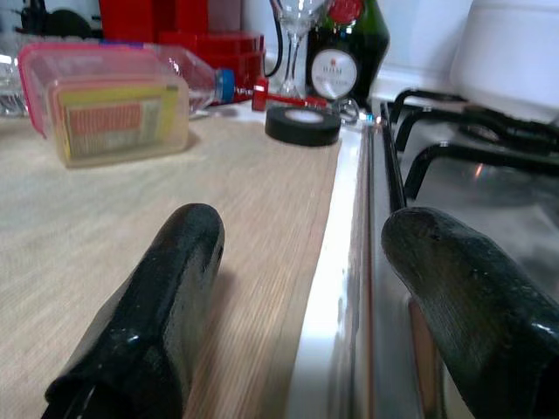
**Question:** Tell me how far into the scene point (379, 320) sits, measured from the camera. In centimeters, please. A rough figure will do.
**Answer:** 13 centimeters

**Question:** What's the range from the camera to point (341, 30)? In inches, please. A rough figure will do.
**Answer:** 16 inches

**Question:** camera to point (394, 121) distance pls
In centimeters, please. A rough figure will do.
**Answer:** 40 centimeters

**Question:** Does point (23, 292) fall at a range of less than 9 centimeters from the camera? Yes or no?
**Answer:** no

